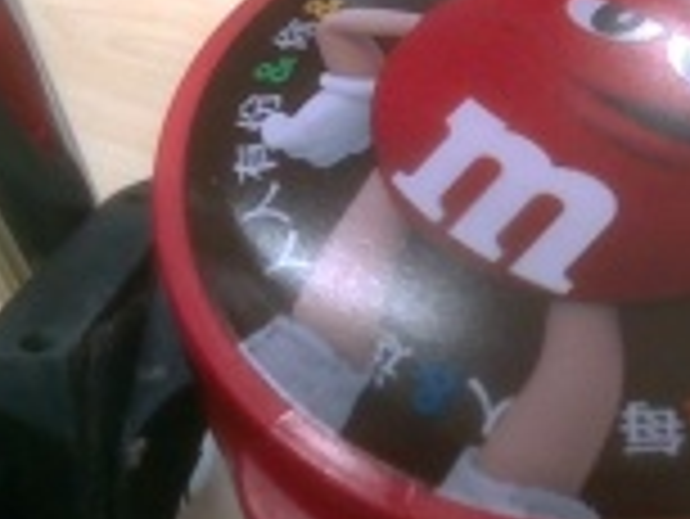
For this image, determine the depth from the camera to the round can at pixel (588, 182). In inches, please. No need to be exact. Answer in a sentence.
The round can at pixel (588, 182) is at a depth of 3 in.
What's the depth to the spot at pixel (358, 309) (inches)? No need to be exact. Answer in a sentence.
The spot at pixel (358, 309) is at a depth of 3 in.
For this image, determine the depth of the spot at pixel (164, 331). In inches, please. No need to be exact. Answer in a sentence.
In this image, the depth of the spot at pixel (164, 331) is roughly 3 in.
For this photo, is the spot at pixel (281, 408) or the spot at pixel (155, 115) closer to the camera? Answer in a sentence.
Looking at the spot at pixel (281, 408) and the spot at pixel (155, 115), what sits nearer the lens is the spot at pixel (281, 408).
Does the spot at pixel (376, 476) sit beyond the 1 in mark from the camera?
yes
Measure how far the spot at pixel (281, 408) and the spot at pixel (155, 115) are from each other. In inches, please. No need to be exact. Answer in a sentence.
The real-world distance between the spot at pixel (281, 408) and the spot at pixel (155, 115) is approximately 9 in.
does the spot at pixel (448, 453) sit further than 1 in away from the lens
yes
